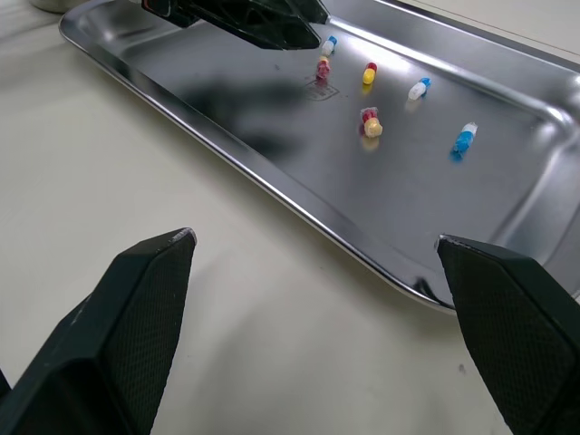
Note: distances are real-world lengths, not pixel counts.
the spot at pixel 24,22 distance from the spot at pixel 378,110 - 27.1 cm
the spot at pixel 449,201 depth value - 17.6 cm
the spot at pixel 289,329 to the spot at pixel 187,272 straight line - 4.9 cm
